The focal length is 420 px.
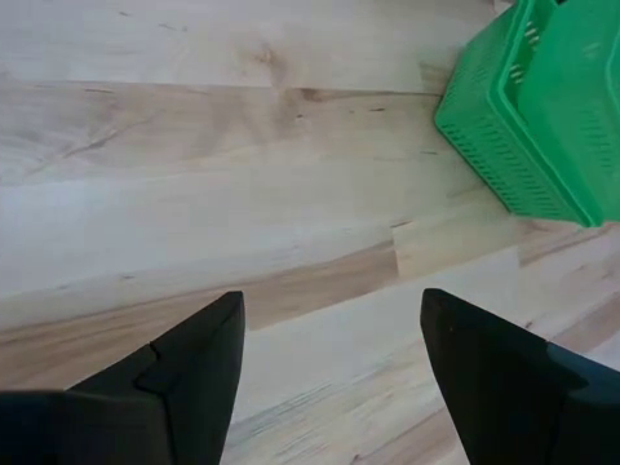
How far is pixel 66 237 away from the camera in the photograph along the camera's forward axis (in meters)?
0.18

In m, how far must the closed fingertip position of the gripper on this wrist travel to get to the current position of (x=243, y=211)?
0.13

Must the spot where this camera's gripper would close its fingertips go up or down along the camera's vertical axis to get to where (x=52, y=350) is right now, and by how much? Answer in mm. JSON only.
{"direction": "down", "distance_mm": 29}

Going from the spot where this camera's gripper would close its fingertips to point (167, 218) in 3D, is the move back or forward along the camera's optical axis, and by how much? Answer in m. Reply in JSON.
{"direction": "forward", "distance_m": 0.092}

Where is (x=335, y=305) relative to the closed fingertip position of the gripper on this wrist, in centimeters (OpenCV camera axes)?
(0.9, 2.4, 14.7)

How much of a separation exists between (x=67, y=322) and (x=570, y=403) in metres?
0.18

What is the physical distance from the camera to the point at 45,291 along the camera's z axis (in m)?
0.17

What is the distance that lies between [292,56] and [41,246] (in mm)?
171

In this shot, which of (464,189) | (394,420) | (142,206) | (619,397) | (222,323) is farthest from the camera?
(464,189)

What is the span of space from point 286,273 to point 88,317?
0.10m

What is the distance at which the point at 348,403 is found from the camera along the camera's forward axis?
25.7cm

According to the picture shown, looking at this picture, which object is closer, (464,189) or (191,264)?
(191,264)

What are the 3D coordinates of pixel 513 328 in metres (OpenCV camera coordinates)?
(0.039, 0.019, 0.082)

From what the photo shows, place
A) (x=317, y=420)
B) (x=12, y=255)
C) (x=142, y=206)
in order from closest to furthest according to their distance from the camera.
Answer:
(x=12, y=255) < (x=142, y=206) < (x=317, y=420)

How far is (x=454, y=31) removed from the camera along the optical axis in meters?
0.34

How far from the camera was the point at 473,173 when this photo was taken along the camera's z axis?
346mm

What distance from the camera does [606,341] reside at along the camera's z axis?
0.47 metres

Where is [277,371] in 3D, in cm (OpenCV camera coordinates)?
(-1.8, 7.7, 23.0)

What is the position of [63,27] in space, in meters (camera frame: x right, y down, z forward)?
(-0.109, -0.091, 0.181)

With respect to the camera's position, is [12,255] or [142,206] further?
[142,206]

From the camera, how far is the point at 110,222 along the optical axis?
18.7 cm

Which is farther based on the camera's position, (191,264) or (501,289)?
(501,289)

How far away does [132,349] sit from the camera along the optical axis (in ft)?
0.62

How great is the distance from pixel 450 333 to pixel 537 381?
0.03 m

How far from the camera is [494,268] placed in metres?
0.35

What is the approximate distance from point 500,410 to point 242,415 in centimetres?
17.2

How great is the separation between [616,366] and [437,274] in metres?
0.33
